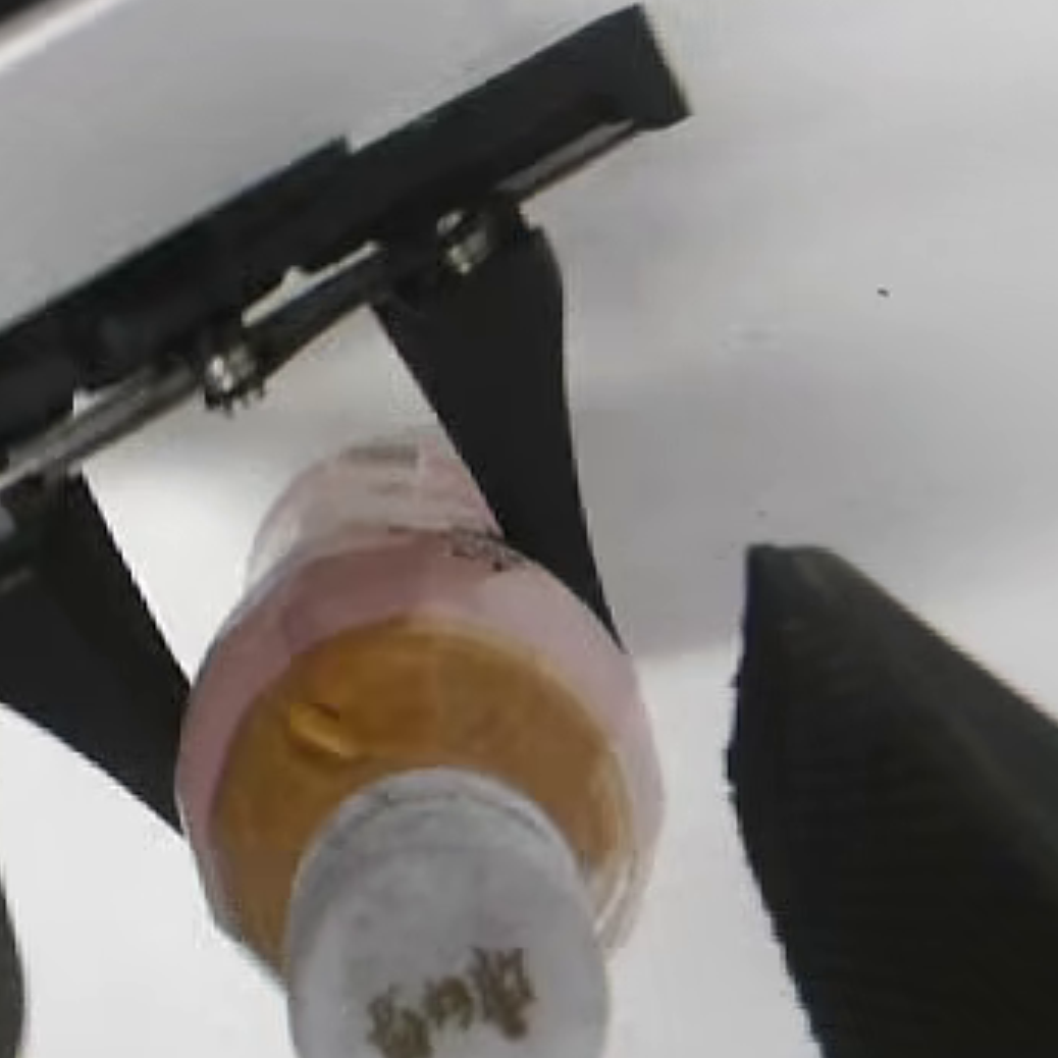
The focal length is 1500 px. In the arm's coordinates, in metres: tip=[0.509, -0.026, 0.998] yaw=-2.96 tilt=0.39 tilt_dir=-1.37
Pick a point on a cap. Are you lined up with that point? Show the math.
Cap: pixel (447, 976)
Spot straight below the gripper: (325, 525)
Gap right in the picture ≈ 0.010 m
Gap up in the picture ≈ -0.027 m
Picture right, in the arm's axes = (cos(yaw), sin(yaw)) = (cos(-2.96), sin(-2.96)) = (-0.984, -0.181)
Picture up, in the arm's axes = (-sin(yaw), cos(yaw)) = (0.181, -0.984)
Move = gap right × picture right + gap up × picture up = 0.010 × (-0.984, -0.181) + (-0.027) × (0.181, -0.984) = (-0.015, 0.025) m
Goal = tip + move = (0.509, -0.026) + (-0.015, 0.025) = (0.494, -0.001) m
Distance to move = √((-0.015)² + 0.025²) = 0.029 m
Lined up (within 0.02 m)? 0.029 ≥ 0.02, so no
